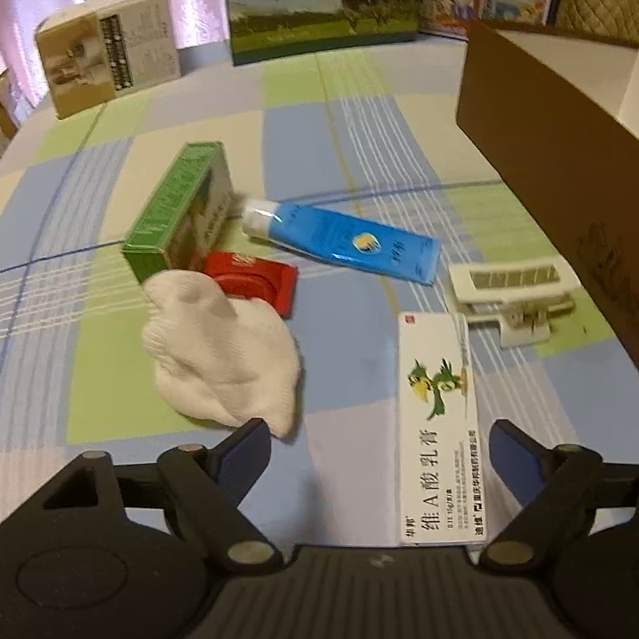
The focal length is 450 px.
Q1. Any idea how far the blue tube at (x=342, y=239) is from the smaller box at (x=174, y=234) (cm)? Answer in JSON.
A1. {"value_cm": 11.2}

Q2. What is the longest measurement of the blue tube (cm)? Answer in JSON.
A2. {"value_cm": 13.5}

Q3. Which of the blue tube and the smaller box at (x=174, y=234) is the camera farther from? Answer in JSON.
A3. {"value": "blue tube"}

